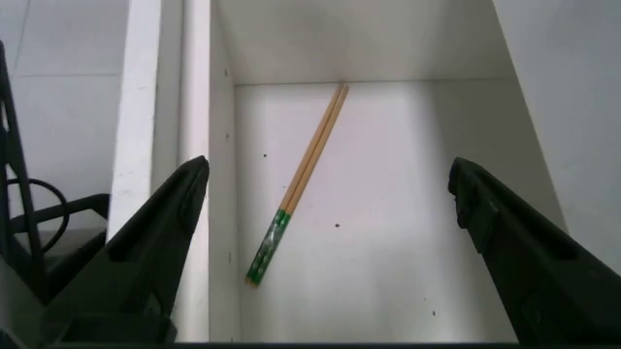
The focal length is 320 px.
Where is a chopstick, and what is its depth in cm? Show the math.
Location: (296, 188)
Opposite edges: (250, 284), (345, 86)
Span in pixels = sqrt((345 - 250)^2 + (284 - 86)^2) = 220 px
Actual span ≈ 23.4 cm
Distance = focal length * actual span / span in pixels = 320 * 23.4 / 220 = 34.0 cm
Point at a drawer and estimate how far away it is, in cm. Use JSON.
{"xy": [238, 63], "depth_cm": 32.0}
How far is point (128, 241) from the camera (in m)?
0.079
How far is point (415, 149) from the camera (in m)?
0.343
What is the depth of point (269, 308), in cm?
29.0
